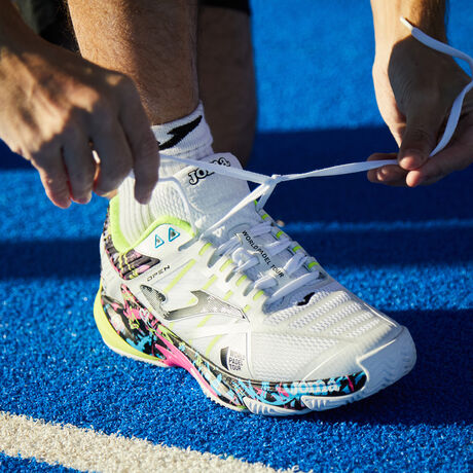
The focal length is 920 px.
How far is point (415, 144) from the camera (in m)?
0.80
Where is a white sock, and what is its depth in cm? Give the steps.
Location: (172, 145)
Edges: (121, 232), (203, 106)
Span in pixels = √((203 - 121)² + (232 - 106)²) = 150 px
Real span ≈ 13.3 cm
Depth = focal length × real span / span in pixels = 920 × 13.3 / 150 = 81.6 cm
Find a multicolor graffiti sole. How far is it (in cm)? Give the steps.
Location: (245, 389)
Edges: (103, 336), (405, 373)
Span in pixels = √((405 - 103)² + (373 - 336)²) = 304 px
Real span ≈ 25.3 cm
Depth = focal length × real span / span in pixels = 920 × 25.3 / 304 = 76.6 cm
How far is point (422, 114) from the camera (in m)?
0.82
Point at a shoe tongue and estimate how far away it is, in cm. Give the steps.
Location: (216, 195)
Edges: (193, 167), (239, 224)
Span in pixels = √((239 - 193)² + (224 - 167)²) = 73 px
Real span ≈ 6.4 cm
Depth = focal length × real span / span in pixels = 920 × 6.4 / 73 = 80.7 cm
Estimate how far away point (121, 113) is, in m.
0.67
